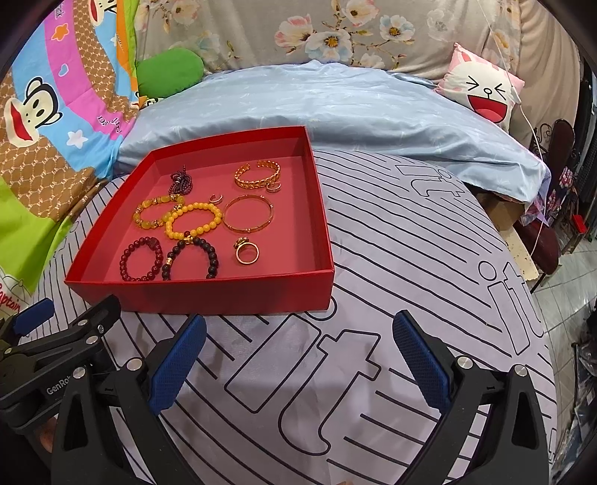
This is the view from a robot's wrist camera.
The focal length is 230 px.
Question: Relative to the camera, is the spot at 235,226 nearer than the spot at 121,145?
1: Yes 2: No
Answer: 1

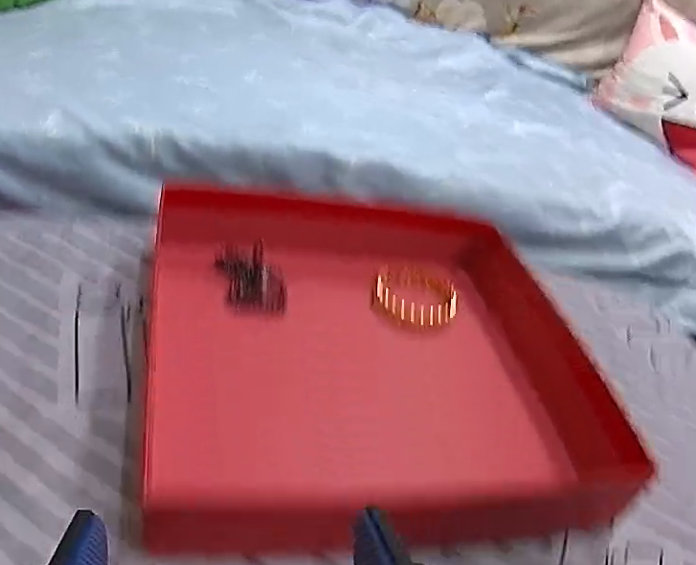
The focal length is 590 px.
Question: Relative to the camera, is the spot at 498,442 nearer than the spot at 334,22?
1: No 2: Yes
Answer: 2

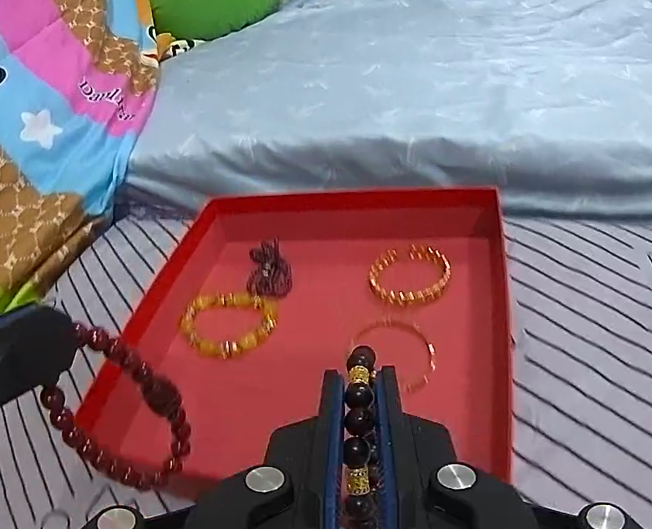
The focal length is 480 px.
Question: Relative to the camera, is the spot at 483,100 nearer than the spot at 608,496?
1: Yes 2: No
Answer: 2

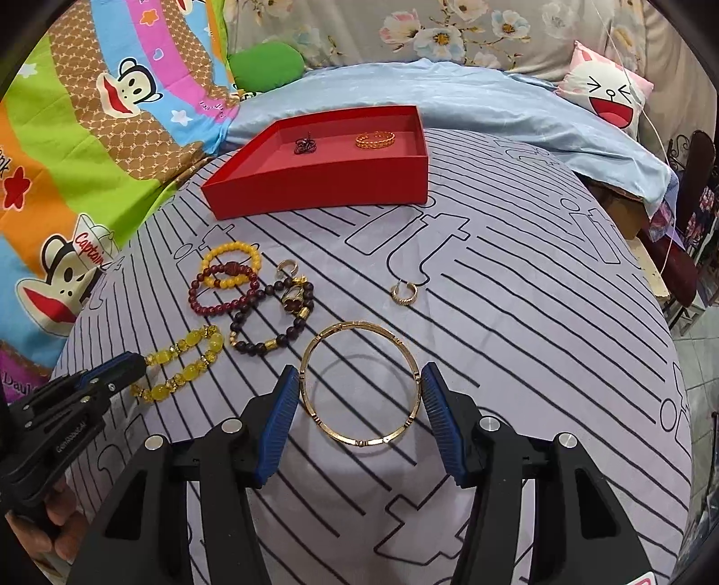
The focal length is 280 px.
Question: Relative to the camera, is the spot at 248,130 nearer than the spot at 499,308?
1: No 2: Yes
Answer: 1

